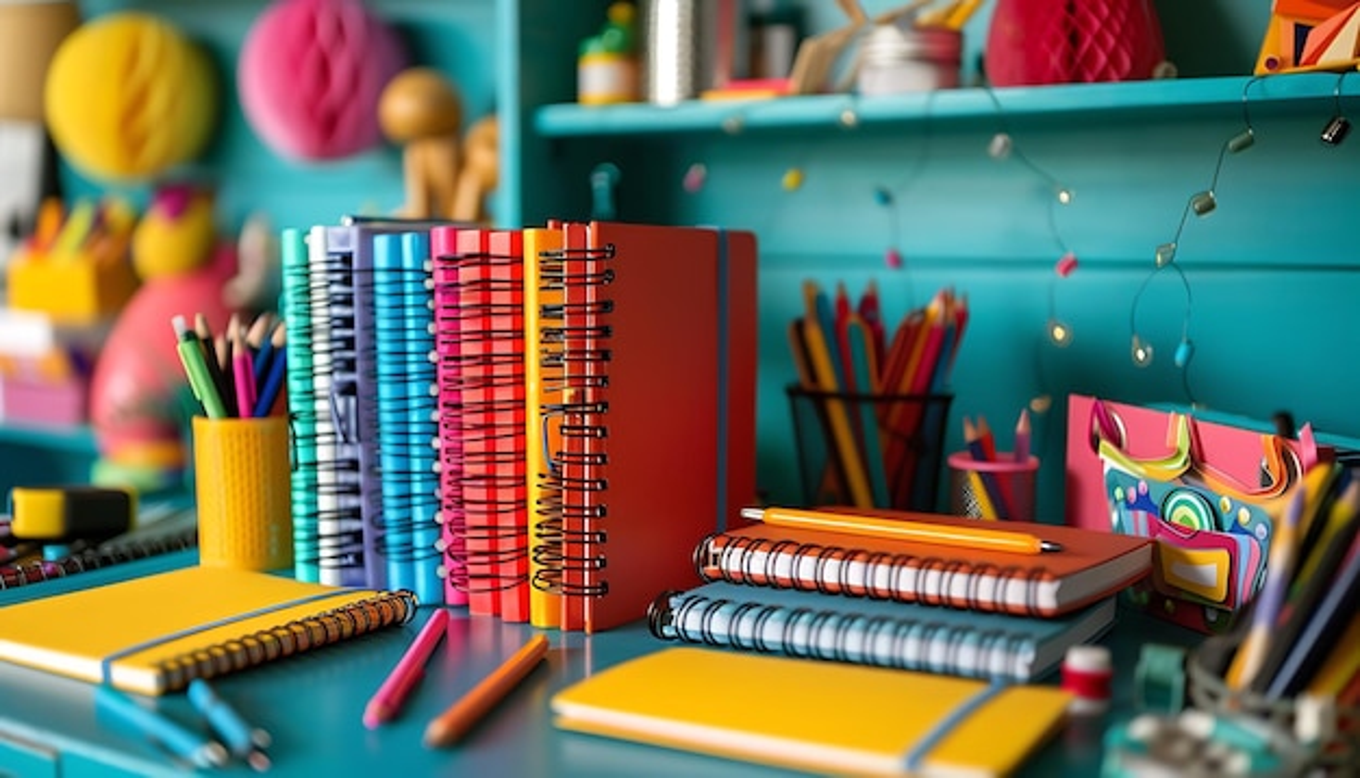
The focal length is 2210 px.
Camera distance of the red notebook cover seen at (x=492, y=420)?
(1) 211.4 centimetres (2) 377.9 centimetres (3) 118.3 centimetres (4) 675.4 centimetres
3

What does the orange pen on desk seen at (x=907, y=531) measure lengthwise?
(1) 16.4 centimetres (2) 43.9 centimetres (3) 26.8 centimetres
1

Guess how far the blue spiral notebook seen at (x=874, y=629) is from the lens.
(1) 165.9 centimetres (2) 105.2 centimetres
2

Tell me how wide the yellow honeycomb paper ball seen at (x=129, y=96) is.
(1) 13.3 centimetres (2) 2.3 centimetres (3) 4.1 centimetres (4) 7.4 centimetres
1

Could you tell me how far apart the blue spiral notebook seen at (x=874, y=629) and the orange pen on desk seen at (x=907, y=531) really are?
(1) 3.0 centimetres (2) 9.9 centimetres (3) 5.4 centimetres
2

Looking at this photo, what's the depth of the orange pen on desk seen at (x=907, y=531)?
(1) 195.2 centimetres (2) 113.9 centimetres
2

